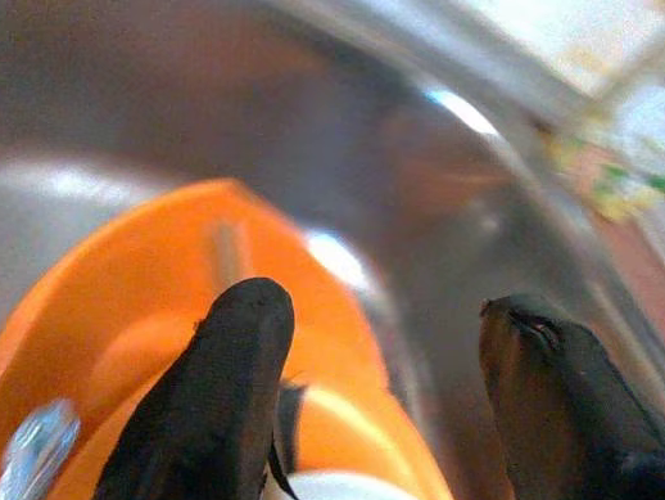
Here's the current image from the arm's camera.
In this image, the depth of the spot at pixel 204,374 is roughly 69 millimetres.
From the lens, the spot at pixel 243,311 is about 85 millimetres away.
Given the spot at pixel 587,436 and the spot at pixel 566,203, the farther one from the lens is the spot at pixel 566,203.
The picture puts the spot at pixel 471,161 at a depth of 319 millimetres.
The z-distance from the camera to the spot at pixel 532,205 is 313 millimetres.
The real-world distance between the spot at pixel 525,373 and the spot at pixel 243,311 is approximately 47 millimetres.
